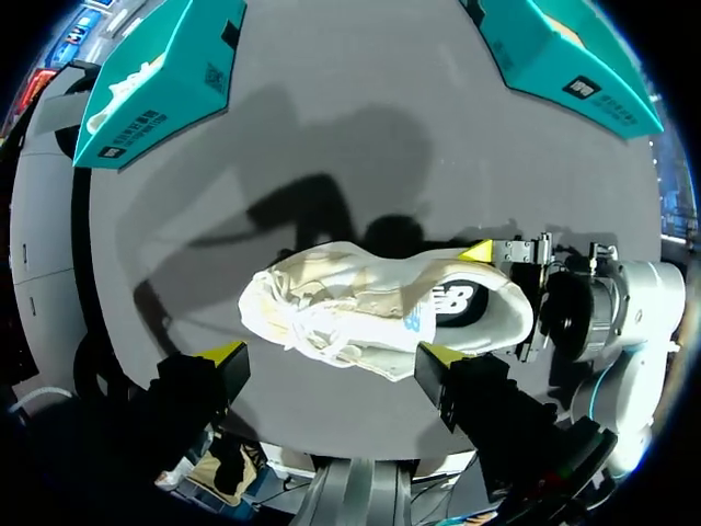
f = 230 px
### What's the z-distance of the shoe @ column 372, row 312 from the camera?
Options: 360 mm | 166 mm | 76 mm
166 mm

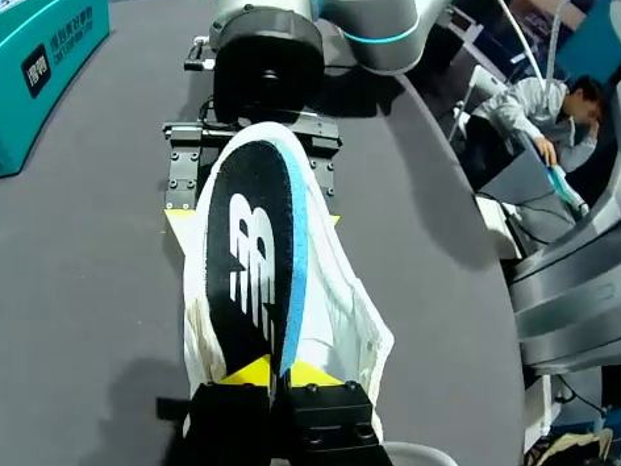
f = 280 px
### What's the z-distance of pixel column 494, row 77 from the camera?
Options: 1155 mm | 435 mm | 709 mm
1155 mm

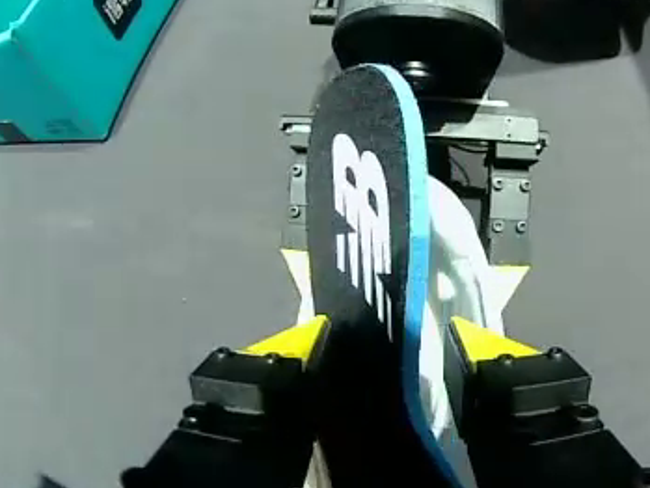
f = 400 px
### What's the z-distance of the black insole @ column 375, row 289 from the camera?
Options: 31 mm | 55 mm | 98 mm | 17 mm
98 mm

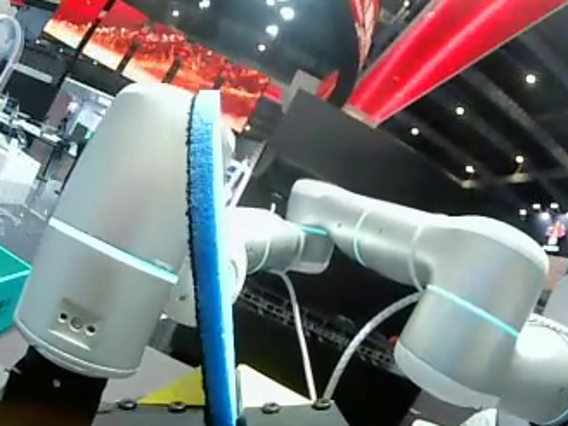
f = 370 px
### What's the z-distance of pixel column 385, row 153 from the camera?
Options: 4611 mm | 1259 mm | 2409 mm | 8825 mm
2409 mm

